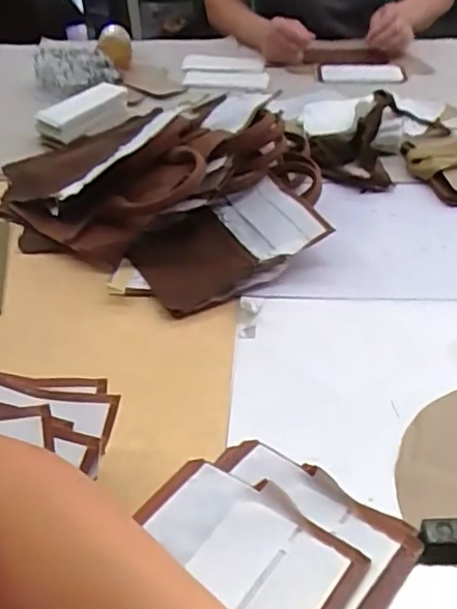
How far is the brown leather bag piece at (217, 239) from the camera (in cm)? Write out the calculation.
Opposite edges: (152, 294), (316, 210)
True size: about 22.2 cm
Size in pixels = sqrt((316 - 152)^2 + (294 - 210)^2) = 184 px
Focal length: about 620 px
Distance = focal length * true size / size in pixels = 620 * 22.2 / 184 = 74.8 cm
